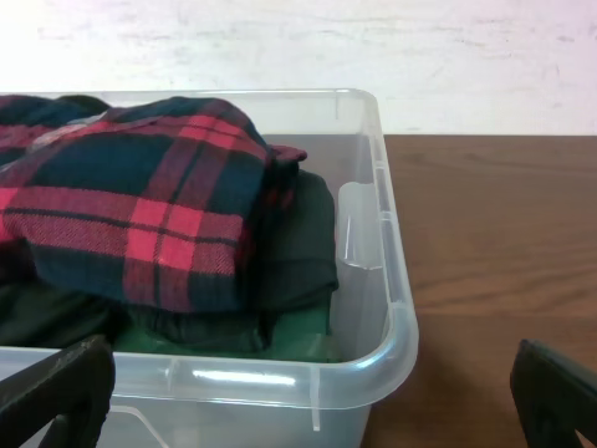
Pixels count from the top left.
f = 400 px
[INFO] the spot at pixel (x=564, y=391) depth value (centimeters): 7.5
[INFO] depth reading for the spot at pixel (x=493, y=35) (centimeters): 50.3
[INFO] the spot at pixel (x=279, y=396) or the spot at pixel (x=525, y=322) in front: spot at pixel (x=279, y=396)
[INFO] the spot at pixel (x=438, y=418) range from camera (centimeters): 23.8
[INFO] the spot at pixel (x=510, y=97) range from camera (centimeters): 54.1
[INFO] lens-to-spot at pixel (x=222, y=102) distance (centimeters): 25.8
